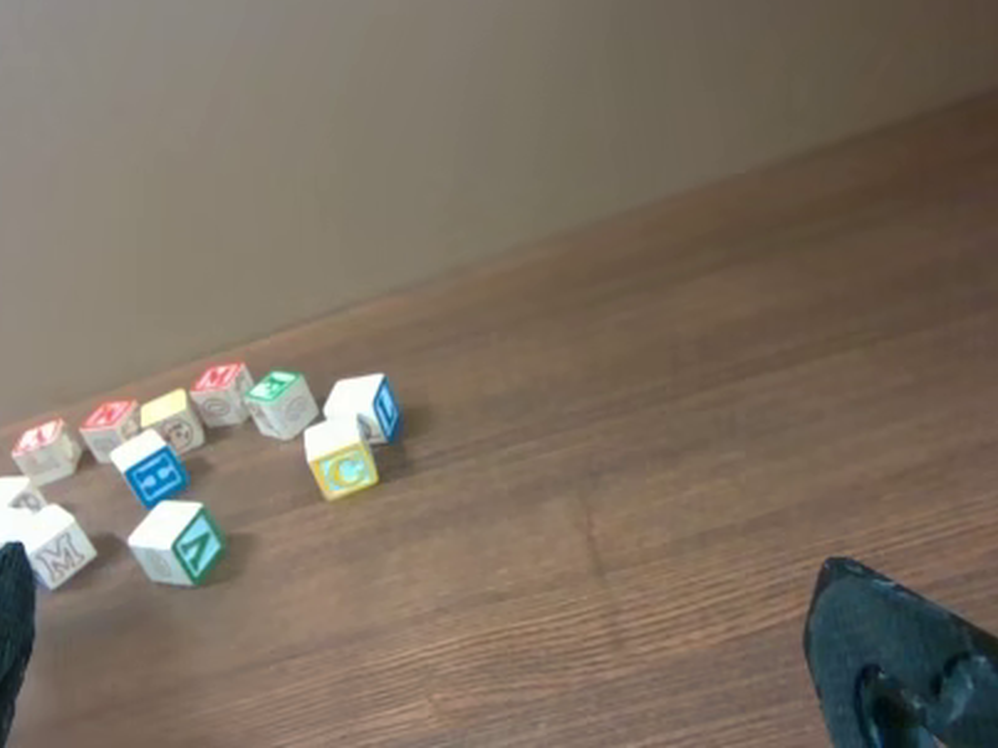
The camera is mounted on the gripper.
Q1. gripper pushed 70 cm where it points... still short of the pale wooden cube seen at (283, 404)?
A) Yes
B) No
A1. B

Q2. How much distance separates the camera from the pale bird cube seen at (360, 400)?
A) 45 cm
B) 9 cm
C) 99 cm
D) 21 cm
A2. A

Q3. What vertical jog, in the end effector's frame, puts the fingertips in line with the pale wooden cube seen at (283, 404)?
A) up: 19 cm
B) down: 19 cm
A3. B

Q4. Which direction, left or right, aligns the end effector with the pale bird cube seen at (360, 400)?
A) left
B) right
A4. A

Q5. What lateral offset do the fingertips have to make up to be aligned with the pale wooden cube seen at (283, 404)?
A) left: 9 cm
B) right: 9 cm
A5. A

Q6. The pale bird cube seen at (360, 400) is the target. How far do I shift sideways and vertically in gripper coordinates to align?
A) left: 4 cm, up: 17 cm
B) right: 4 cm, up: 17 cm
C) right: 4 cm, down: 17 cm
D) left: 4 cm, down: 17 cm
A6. D

